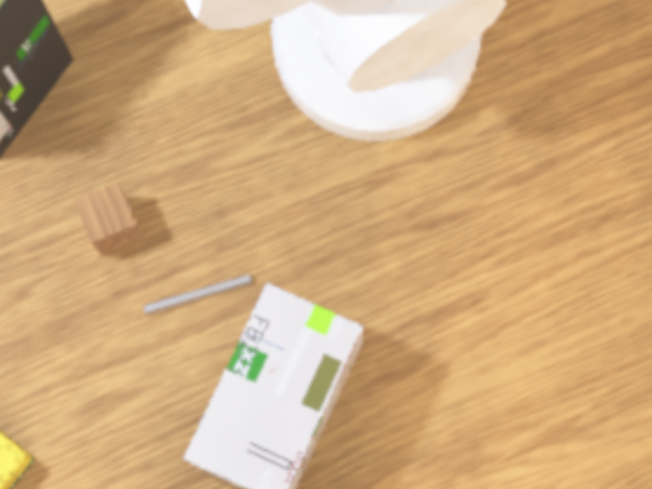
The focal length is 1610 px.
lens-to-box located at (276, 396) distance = 101 cm.
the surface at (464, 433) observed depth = 108 cm.
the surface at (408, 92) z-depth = 109 cm.
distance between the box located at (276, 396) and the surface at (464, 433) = 15 cm.
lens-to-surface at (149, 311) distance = 109 cm.
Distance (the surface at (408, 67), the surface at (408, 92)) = 9 cm.
